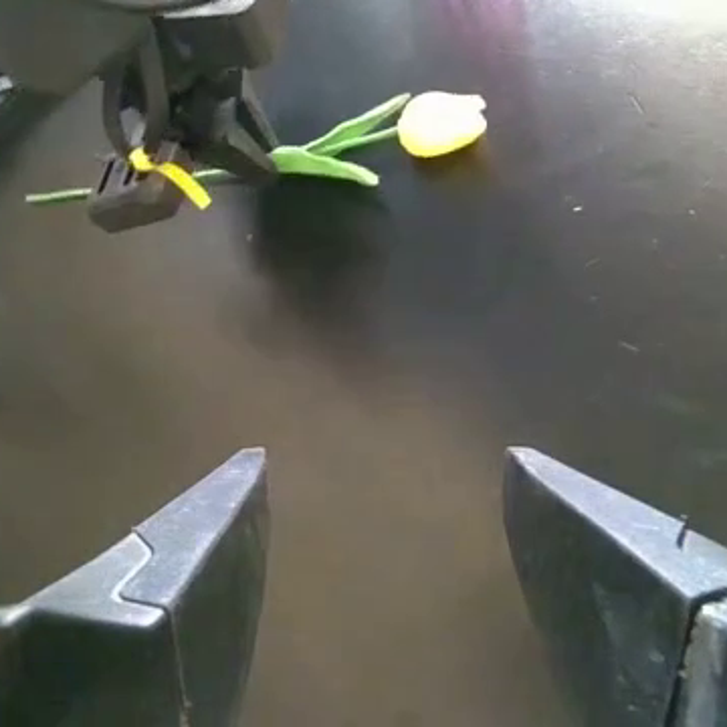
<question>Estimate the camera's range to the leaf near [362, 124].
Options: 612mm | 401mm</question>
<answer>401mm</answer>
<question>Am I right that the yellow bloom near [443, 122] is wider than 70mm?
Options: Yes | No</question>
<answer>No</answer>
